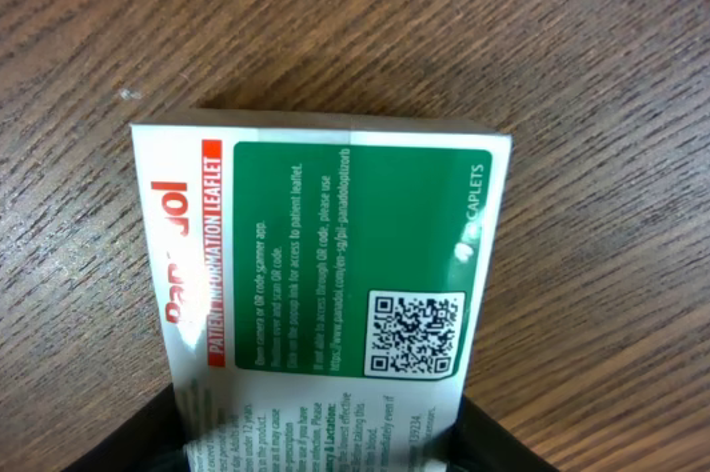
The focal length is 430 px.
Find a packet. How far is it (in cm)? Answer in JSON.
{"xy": [319, 212], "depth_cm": 6.0}
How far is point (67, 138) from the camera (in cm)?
8.5
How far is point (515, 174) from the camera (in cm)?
8.3
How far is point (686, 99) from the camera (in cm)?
7.8
